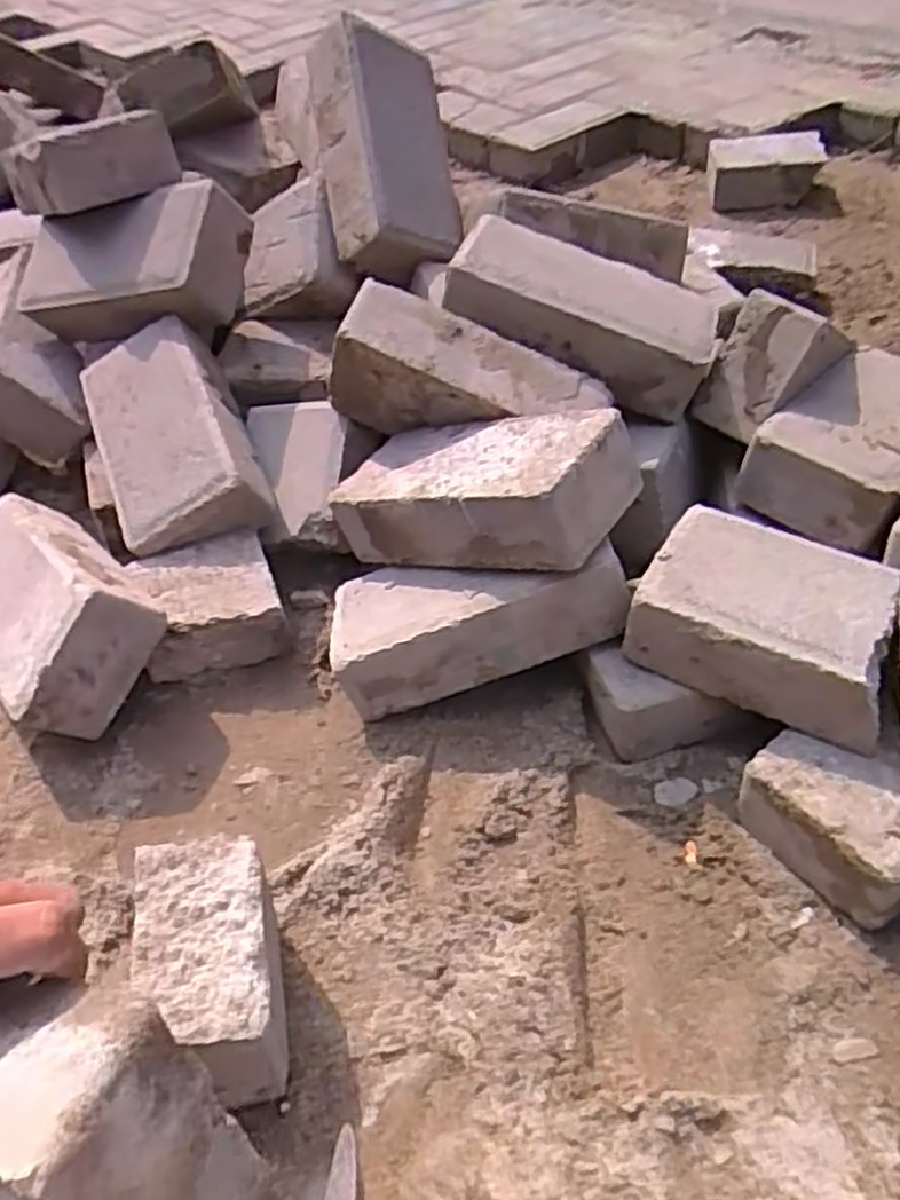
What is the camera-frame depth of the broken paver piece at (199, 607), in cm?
68.0
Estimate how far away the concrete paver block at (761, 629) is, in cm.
57.0
